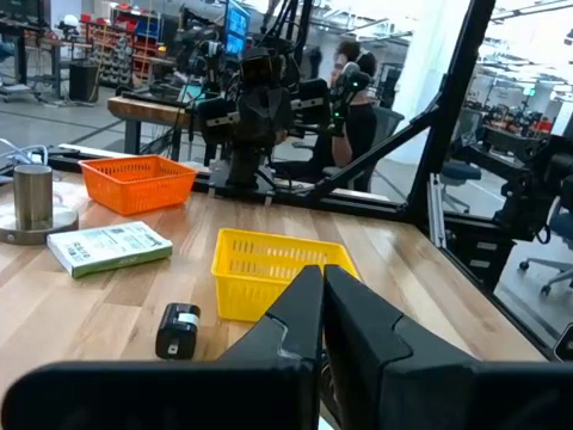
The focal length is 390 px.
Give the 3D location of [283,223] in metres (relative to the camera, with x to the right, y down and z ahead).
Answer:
(-0.005, 0.016, 0.693)

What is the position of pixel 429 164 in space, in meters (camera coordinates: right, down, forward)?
(0.293, -0.104, 0.788)

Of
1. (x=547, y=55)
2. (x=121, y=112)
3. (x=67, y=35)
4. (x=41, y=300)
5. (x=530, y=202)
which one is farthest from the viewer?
(x=67, y=35)

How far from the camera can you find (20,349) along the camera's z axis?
1.032 feet

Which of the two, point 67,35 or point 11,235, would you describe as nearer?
point 11,235

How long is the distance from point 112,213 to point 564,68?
4427mm

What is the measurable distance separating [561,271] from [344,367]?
395.9cm

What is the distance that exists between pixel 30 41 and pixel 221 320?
5.383 meters

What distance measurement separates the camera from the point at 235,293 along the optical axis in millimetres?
382

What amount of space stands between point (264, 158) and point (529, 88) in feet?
13.269

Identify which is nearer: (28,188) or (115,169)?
(28,188)

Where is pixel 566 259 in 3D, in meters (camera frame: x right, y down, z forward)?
(2.482, 0.397, 3.341)

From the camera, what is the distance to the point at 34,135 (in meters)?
3.663

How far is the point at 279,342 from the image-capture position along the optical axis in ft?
0.208

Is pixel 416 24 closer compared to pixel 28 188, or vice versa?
pixel 28 188

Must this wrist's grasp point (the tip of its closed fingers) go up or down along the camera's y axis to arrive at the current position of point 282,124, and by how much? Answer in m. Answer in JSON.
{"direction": "up", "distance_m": 0.155}

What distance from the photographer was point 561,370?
3.4 centimetres

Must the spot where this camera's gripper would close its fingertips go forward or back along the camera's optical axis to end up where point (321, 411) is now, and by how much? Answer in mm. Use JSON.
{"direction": "forward", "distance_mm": 200}

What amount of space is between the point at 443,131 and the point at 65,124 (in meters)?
4.557

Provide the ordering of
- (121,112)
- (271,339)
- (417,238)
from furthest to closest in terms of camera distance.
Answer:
1. (121,112)
2. (417,238)
3. (271,339)

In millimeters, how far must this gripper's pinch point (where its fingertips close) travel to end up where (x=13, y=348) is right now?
324

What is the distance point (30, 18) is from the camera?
4197 mm

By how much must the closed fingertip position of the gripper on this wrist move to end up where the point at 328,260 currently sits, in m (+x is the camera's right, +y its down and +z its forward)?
(0.042, 0.038, 0.383)

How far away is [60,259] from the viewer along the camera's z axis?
43.8 centimetres

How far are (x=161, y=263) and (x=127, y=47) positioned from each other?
14.529 ft

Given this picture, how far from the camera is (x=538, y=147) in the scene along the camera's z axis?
2.610 ft

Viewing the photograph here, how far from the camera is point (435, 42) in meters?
4.003
